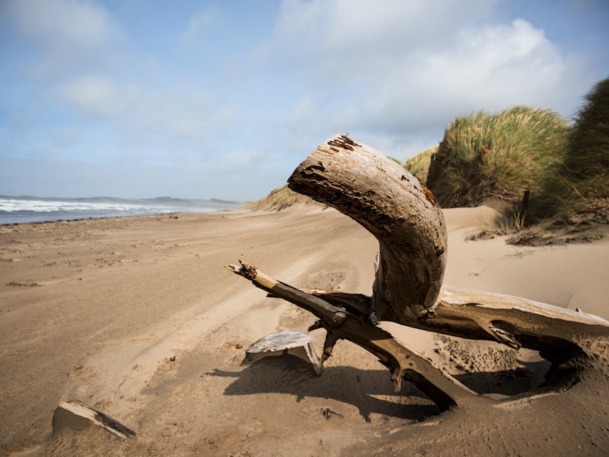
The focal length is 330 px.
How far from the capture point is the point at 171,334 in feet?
13.3

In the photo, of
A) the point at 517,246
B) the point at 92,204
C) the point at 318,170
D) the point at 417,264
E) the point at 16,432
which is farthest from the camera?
the point at 92,204

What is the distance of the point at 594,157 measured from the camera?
219 inches

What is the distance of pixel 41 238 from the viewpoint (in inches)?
419

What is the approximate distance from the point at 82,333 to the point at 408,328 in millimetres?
3872

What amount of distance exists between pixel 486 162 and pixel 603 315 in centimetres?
694

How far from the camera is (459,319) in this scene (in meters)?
2.21

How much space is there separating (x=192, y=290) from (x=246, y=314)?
1538 millimetres

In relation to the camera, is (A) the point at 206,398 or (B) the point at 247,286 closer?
(A) the point at 206,398

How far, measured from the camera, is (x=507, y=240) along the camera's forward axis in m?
5.39

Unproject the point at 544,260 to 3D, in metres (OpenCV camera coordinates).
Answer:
(2.98, 0.40, 4.11)

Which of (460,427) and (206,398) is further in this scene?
(206,398)

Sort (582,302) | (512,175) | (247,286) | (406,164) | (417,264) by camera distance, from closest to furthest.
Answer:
(417,264)
(582,302)
(247,286)
(512,175)
(406,164)

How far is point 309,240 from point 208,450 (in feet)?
24.2

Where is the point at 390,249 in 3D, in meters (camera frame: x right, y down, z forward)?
(0.48, 0.12, 1.84)

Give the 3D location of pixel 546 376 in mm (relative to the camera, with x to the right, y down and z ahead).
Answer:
(1839, 1127, 2518)

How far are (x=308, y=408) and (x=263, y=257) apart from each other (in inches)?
218

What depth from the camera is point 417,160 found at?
18657mm

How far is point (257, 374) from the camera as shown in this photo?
10.1 ft

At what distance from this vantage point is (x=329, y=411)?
100 inches

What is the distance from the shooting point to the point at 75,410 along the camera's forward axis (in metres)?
2.24

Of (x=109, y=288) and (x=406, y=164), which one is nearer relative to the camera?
(x=109, y=288)

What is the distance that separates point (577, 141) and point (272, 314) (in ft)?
21.4
